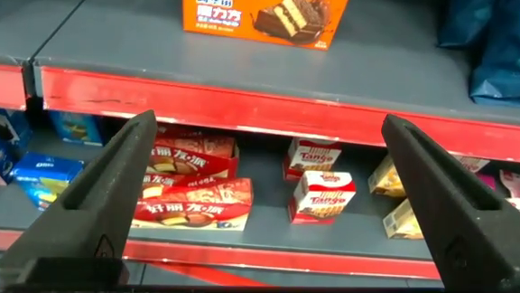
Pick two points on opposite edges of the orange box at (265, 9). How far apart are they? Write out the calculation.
True size ≈ 18.1 cm
Edges: (182, 9), (345, 9)
Size in pixels = 345 − 182 = 163 px
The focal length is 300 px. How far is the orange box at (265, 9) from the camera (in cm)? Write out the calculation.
Distance = focal length × true size / size in pixels = 300 × 18.1 / 163 = 33.3 cm
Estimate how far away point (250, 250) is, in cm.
61.4
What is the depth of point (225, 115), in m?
0.304
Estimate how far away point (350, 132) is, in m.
0.324
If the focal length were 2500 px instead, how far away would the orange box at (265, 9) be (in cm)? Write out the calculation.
Distance = focal length × true size / size in pixels = 2500 × 18.1 / 163 = 277.6 cm
